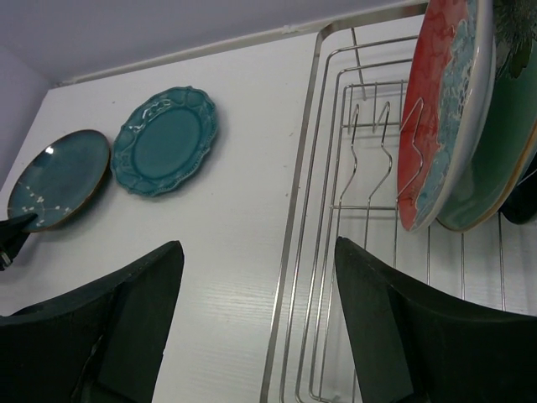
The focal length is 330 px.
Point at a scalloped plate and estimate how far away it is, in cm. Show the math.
Pixel: (163, 143)
Edge pixels: (120, 185), (208, 97)
Size in the image = √((208 − 120)² + (185 − 97)²) = 124 px
Physical size ≈ 19.8 cm
Distance from the camera = focal length × physical size ÷ size in the image = 330 × 19.8 ÷ 124 = 52.7 cm
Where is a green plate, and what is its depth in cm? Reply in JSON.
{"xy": [504, 154], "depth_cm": 20.8}
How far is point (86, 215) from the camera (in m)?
0.56
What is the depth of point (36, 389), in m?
0.06
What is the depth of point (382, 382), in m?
0.09
